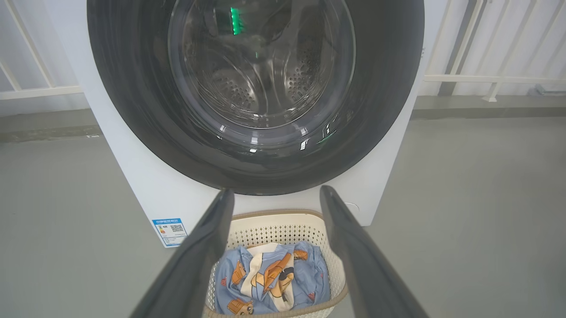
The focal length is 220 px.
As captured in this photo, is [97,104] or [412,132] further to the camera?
[412,132]

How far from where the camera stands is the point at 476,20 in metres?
1.100

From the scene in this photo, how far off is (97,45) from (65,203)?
26.92 inches

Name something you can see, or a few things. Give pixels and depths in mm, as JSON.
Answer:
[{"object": "door", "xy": [256, 88], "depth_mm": 415}, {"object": "clothes", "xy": [269, 276], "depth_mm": 435}, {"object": "basket", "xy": [273, 227], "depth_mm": 538}]

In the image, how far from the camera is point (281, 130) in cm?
44.8

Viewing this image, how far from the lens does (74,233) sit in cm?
60.0

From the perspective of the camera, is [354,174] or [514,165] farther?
[514,165]

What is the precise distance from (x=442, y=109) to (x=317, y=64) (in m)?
1.242

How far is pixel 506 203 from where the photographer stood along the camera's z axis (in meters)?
0.716

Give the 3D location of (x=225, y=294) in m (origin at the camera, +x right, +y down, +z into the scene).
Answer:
(-0.108, 0.270, 0.419)

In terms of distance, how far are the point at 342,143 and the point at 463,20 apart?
4.368 feet

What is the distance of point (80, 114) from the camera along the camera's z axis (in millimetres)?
1007

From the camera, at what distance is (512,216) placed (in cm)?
66.8

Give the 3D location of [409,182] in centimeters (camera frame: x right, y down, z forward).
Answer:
(47.3, 10.3, 80.8)

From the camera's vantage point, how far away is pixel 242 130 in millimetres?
435

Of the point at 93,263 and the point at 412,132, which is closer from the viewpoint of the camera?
the point at 93,263

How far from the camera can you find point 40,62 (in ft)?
2.782

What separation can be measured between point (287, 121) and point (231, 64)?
0.149m
